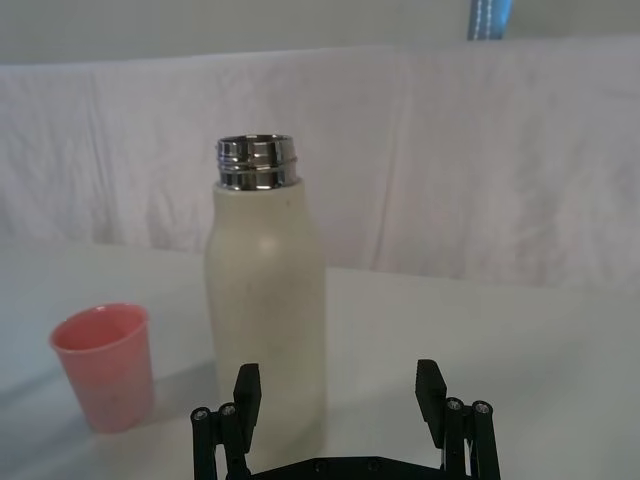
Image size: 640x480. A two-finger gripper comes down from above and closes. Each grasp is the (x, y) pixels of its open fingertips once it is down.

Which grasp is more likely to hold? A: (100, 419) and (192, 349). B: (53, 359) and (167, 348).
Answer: B

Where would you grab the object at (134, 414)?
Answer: [[42, 379], [167, 337]]

